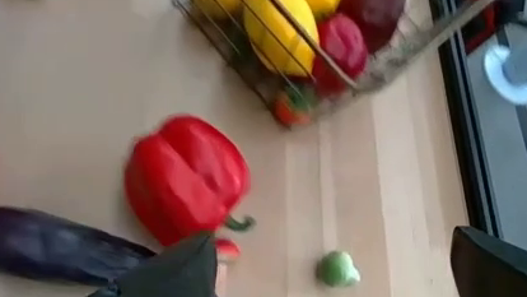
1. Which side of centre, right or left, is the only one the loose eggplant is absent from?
Right.
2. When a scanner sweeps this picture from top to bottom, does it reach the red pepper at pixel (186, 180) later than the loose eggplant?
No.
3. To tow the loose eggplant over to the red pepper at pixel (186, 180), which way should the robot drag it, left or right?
Right.
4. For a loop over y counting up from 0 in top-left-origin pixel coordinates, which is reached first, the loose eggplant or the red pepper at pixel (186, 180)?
The red pepper.
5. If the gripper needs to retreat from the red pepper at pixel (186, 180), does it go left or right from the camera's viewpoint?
Right.
